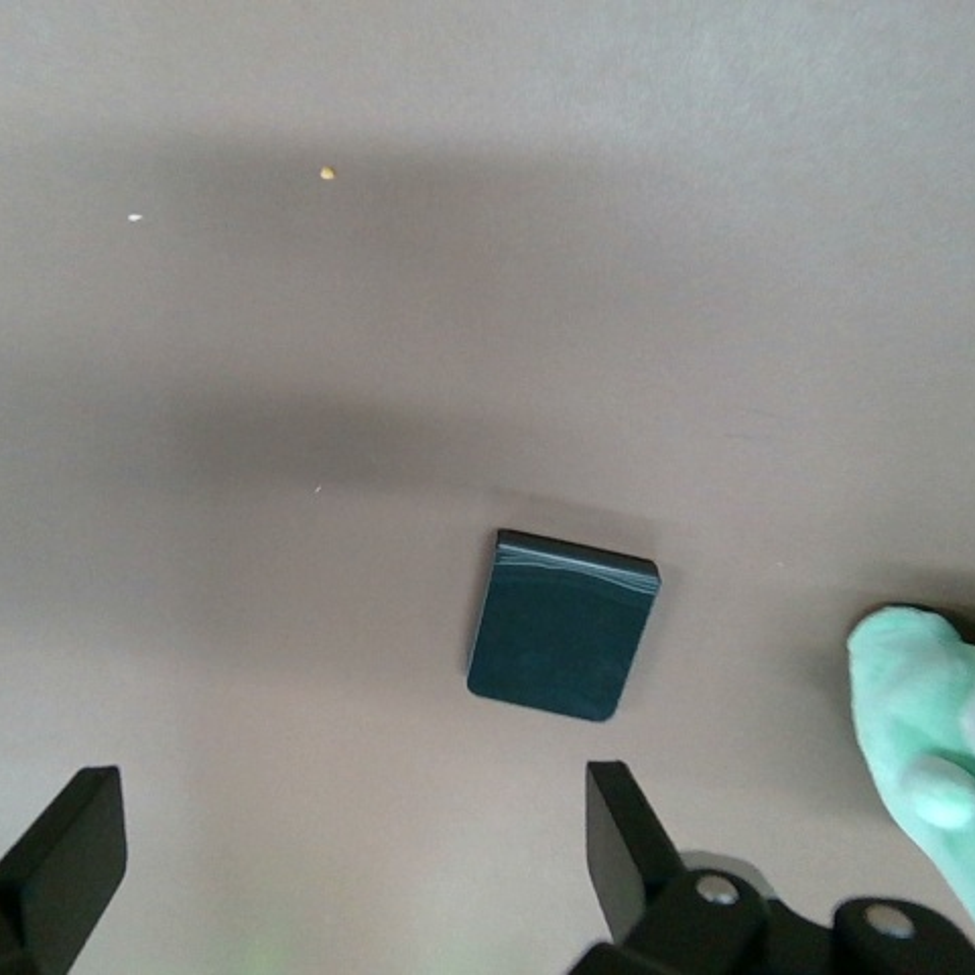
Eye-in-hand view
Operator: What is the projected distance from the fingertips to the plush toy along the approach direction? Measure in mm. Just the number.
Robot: 107
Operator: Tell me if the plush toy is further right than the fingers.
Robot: yep
